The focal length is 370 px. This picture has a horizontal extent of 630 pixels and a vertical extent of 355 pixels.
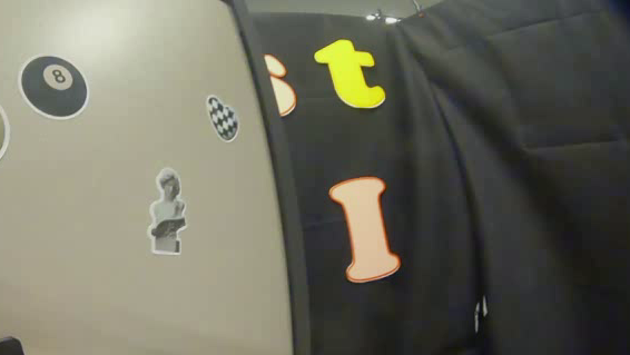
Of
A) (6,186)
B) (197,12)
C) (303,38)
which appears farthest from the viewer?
(303,38)

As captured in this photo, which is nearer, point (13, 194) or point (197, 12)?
point (13, 194)

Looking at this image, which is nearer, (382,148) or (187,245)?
(187,245)

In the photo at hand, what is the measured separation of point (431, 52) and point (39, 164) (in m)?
1.216

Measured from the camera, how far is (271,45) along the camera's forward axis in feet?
3.352

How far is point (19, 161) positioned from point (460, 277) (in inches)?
41.13

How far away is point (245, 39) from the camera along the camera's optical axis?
1.278 ft

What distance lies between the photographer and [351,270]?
91.7 cm

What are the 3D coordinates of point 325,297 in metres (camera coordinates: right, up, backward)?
(0.041, -0.338, -0.869)

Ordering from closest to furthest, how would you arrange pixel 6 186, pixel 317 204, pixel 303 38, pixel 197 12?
pixel 6 186, pixel 197 12, pixel 317 204, pixel 303 38

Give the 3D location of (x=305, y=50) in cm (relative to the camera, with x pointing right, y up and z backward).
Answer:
(0.6, 44.8, -107.0)

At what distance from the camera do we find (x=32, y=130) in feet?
0.450

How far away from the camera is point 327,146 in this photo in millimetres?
987

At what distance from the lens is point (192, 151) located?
25.7 cm

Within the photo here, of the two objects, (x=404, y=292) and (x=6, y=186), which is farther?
(x=404, y=292)

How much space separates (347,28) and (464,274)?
93.5 centimetres

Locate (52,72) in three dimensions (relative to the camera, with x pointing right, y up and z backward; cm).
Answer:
(-13.7, 7.8, -15.5)

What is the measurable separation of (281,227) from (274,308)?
9.4cm

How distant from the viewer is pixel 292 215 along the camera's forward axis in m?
0.371

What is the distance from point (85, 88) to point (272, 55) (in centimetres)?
90.2

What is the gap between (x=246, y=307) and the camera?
28.5 cm

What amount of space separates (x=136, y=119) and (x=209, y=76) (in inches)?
4.68

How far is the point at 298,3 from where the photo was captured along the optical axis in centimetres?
114.0
